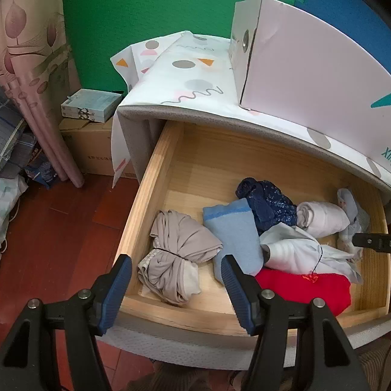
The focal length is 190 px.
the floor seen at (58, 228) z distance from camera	54.0 cm
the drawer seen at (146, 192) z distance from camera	18.7 cm
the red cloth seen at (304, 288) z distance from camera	16.1 cm
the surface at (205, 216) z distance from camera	23.9 cm
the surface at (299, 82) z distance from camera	13.0 cm
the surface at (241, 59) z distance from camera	14.7 cm
